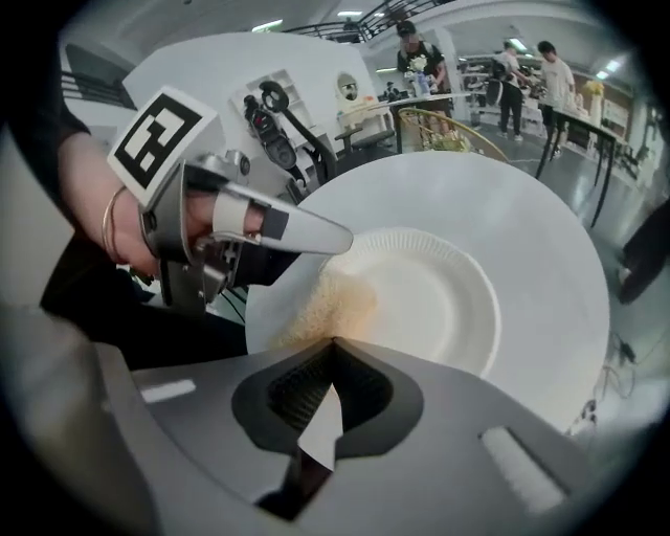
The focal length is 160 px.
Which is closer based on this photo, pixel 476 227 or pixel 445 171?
pixel 476 227

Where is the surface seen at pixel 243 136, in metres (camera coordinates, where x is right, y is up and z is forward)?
(-1.396, 1.891, 1.835)

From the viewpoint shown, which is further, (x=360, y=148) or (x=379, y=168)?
(x=360, y=148)

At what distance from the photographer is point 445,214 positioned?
17.5 cm

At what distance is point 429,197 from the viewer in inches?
7.97

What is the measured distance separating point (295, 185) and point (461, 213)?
0.675m

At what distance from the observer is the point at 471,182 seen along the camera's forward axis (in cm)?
18.3

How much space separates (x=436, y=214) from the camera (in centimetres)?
18.2

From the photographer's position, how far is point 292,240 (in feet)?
0.310

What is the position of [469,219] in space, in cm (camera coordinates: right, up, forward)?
(16.3, 5.0, 15.5)

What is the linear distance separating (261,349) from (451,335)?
7.79 inches

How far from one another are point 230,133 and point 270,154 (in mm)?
899

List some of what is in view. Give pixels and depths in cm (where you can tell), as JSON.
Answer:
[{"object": "table", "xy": [543, 242]}, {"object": "white paper plate", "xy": [439, 293], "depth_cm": 13.0}, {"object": "tan scrubbing cloth", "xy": [330, 303]}]

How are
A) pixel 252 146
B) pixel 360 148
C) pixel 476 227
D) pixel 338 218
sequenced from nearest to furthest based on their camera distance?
pixel 476 227 → pixel 338 218 → pixel 360 148 → pixel 252 146

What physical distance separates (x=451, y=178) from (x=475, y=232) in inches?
4.84

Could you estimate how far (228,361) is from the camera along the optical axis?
6.2 centimetres

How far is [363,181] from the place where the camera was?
294 millimetres

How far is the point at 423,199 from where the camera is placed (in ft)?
0.673
